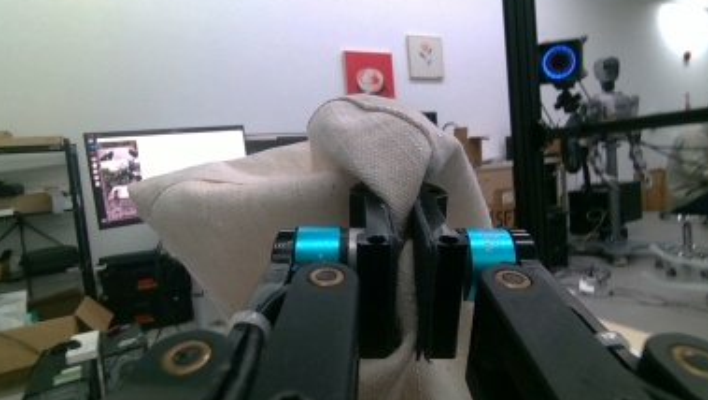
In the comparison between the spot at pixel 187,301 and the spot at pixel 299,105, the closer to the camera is the spot at pixel 187,301.
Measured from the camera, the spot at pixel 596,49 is 16.5 feet away.
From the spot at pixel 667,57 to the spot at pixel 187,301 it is 22.2 feet.
